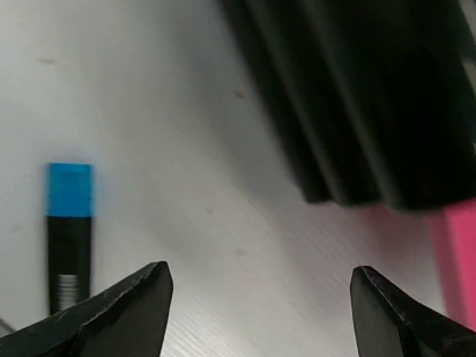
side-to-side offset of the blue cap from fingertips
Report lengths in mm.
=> Left: 122 millimetres.
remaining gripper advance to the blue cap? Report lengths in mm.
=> About 110 millimetres.
